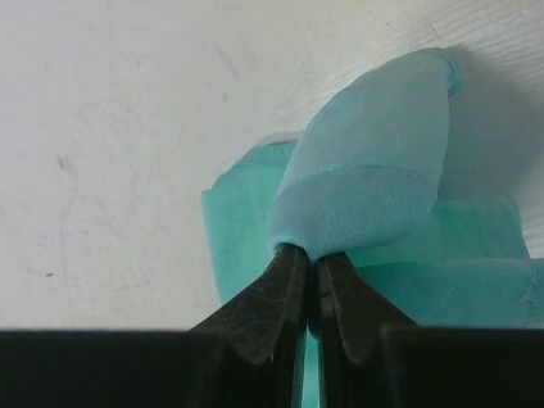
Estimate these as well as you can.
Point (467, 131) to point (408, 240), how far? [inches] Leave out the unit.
4.9

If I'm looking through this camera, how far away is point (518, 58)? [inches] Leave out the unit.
9.4

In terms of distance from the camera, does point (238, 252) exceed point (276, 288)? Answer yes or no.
yes

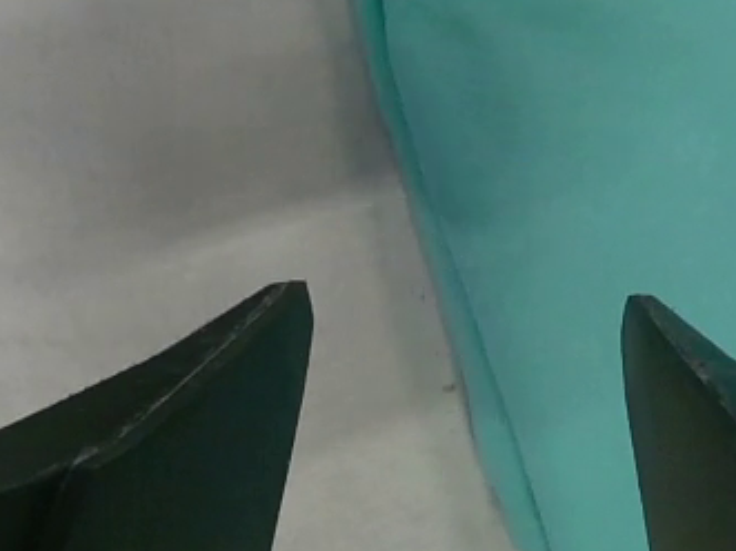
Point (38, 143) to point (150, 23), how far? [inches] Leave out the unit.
1.2

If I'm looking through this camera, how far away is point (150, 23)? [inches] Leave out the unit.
6.8

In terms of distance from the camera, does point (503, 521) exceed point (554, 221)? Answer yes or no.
yes

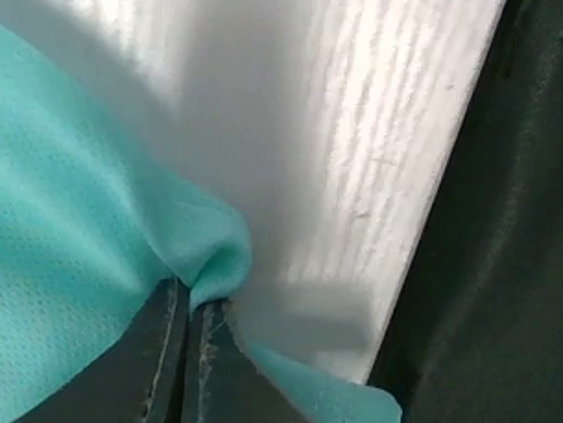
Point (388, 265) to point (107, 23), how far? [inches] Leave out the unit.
2.9

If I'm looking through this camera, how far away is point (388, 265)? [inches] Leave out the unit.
6.1

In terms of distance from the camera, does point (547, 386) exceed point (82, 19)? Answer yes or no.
yes

